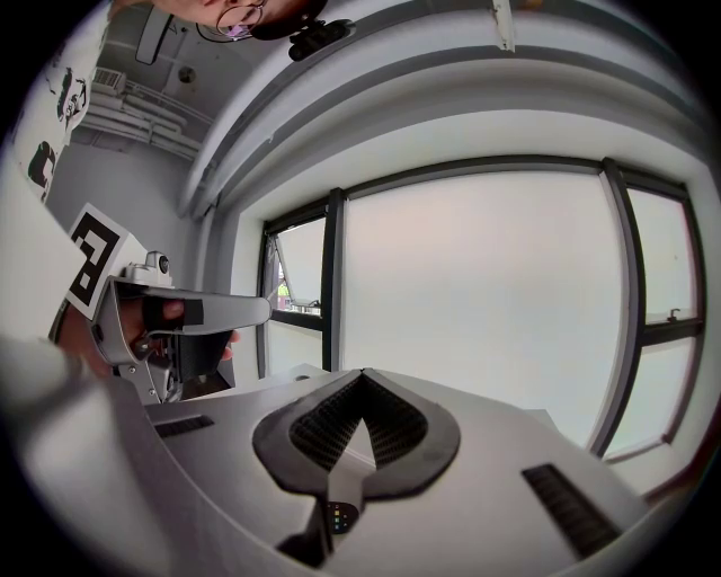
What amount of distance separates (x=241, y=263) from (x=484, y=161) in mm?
1870

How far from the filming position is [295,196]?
111.4 cm

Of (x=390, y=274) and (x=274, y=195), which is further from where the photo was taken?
(x=274, y=195)

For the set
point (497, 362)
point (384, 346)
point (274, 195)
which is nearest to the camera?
point (497, 362)

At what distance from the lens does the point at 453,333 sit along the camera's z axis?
0.735 metres

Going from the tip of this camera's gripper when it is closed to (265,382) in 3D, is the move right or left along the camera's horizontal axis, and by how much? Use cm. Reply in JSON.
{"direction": "left", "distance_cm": 33.7}

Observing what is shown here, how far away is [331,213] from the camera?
3.423 feet

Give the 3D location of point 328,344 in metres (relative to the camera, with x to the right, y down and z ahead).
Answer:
(-0.206, 0.353, 0.976)

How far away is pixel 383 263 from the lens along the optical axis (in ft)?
3.094

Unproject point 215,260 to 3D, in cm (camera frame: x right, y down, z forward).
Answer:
(-170.3, -28.3, 160.5)

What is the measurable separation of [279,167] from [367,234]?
821 mm

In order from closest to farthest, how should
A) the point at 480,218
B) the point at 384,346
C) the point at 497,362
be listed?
the point at 497,362 < the point at 480,218 < the point at 384,346

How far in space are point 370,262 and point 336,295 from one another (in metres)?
0.284

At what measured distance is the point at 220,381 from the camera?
4.794 ft

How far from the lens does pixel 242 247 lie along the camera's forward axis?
4.345ft

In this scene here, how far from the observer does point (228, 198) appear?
54.64 inches

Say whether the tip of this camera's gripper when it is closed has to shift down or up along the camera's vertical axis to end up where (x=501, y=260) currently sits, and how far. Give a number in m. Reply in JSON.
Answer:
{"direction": "up", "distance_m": 0.164}

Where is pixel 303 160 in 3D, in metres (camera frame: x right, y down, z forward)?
(-0.356, -0.752, 0.862)

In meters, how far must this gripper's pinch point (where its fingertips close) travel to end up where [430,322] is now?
0.777

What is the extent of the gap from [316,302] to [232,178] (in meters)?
1.462

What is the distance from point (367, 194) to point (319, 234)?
480 millimetres

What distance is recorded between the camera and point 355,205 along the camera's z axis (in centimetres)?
106.9

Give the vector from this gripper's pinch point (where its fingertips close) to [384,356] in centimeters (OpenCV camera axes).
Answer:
(12.8, 34.3, 79.3)

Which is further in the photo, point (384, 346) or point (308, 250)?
point (308, 250)

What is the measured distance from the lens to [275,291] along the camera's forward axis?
5.140 ft

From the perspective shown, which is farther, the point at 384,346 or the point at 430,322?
the point at 384,346

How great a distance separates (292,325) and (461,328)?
1.177 metres
